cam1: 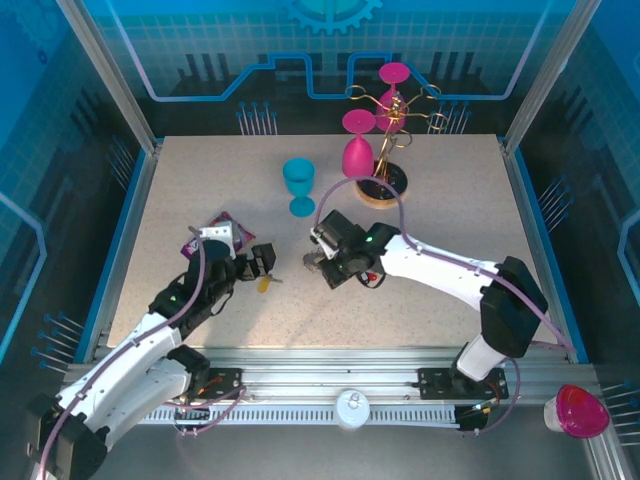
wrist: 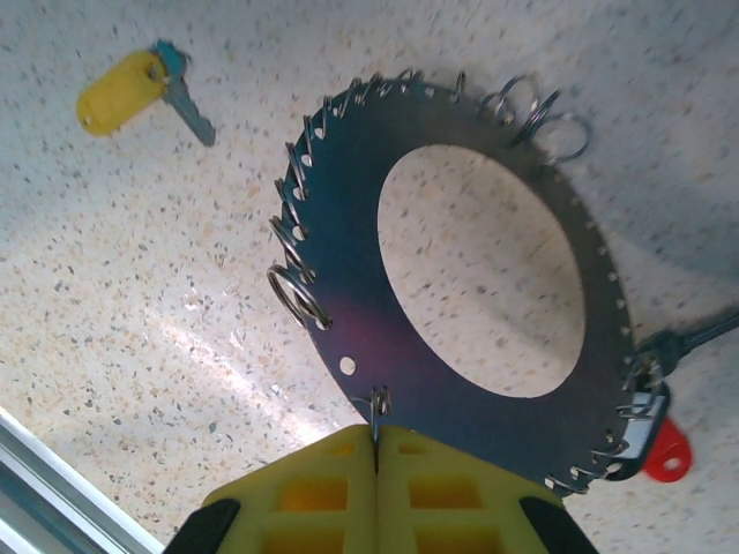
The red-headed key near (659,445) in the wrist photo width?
About 0.017 m

